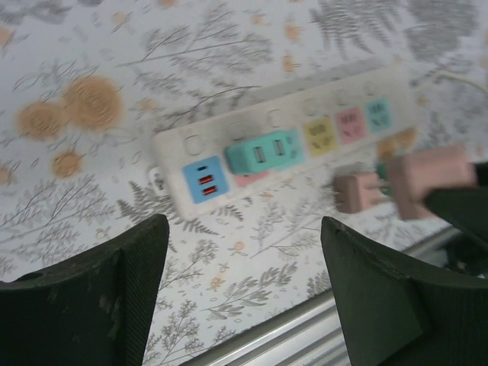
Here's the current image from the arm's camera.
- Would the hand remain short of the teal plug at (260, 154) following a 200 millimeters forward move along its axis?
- no
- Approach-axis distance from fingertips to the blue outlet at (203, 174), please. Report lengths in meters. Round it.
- 0.09 meters
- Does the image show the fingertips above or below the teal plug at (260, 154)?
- below
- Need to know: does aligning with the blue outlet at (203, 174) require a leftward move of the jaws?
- yes
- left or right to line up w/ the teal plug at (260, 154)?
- right
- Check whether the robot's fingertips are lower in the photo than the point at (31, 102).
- yes
